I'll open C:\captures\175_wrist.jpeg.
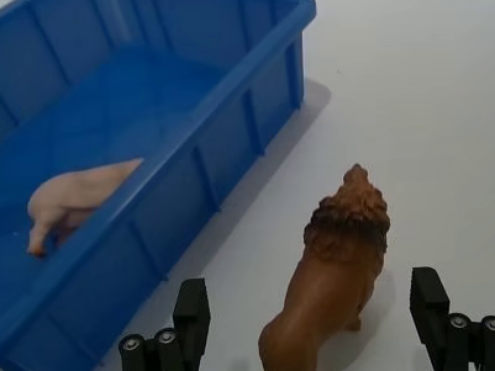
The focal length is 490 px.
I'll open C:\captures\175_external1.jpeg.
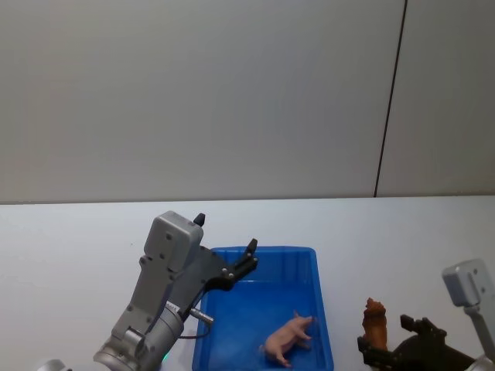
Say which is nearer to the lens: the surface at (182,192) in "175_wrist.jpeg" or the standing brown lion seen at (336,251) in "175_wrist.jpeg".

standing brown lion seen at (336,251) in "175_wrist.jpeg"

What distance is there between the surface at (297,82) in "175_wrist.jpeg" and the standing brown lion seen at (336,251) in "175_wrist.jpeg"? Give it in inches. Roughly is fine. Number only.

6

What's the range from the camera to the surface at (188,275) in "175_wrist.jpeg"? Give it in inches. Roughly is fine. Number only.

10

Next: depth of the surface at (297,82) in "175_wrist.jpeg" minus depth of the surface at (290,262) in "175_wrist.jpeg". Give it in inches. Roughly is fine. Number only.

2

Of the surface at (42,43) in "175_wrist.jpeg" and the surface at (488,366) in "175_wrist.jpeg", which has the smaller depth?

surface at (488,366) in "175_wrist.jpeg"

